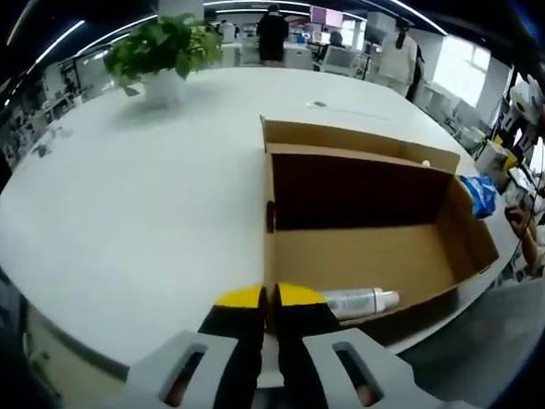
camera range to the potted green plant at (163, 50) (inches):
12.4
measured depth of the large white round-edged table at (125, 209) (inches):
9.3
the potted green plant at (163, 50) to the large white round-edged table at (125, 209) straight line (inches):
16.0
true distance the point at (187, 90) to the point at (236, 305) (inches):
29.9
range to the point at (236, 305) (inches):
3.3
